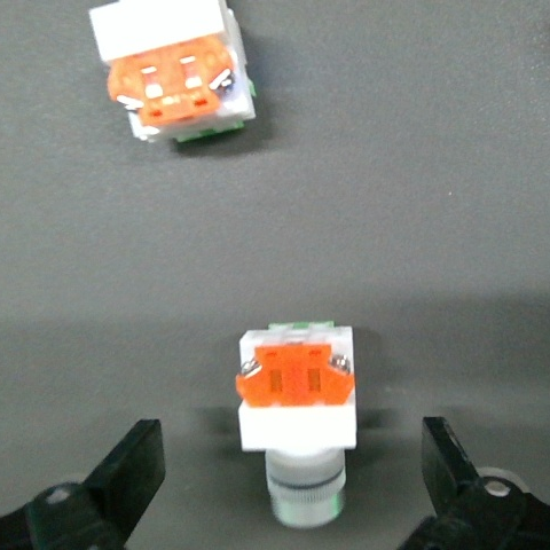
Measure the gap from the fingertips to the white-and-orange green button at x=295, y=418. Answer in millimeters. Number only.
31
